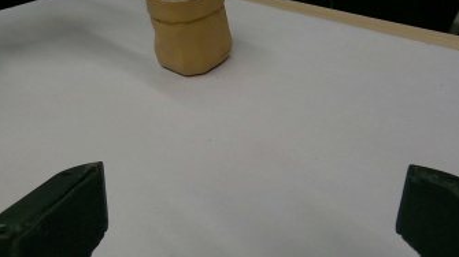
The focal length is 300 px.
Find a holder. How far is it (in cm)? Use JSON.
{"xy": [189, 32], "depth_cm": 28.3}
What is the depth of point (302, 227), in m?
0.180
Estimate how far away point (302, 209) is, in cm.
18.9
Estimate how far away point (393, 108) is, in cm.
25.6
